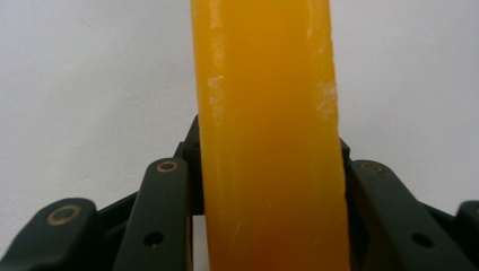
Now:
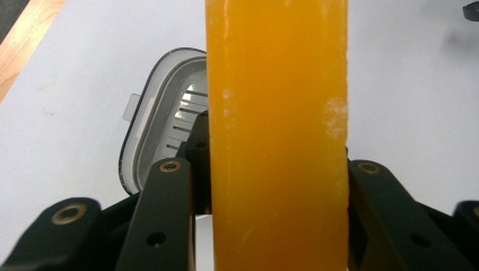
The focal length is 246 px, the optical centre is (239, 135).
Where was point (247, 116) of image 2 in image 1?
moved
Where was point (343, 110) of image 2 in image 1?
moved
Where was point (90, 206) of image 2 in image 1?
on the gripper
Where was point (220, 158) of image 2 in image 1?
moved
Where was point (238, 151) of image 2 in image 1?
moved
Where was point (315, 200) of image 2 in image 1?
moved
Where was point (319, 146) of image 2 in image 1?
moved
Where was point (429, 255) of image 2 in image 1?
on the gripper
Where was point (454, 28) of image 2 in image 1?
out of view
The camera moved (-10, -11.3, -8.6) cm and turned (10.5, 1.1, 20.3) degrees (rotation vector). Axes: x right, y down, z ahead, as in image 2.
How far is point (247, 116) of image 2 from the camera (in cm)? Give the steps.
In image 1: it moved, so can't triangulate
Depth by eye ≈ 6.7 cm
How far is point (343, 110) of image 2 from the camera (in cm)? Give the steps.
In image 1: it moved, so can't triangulate
Depth by eye ≈ 7.0 cm
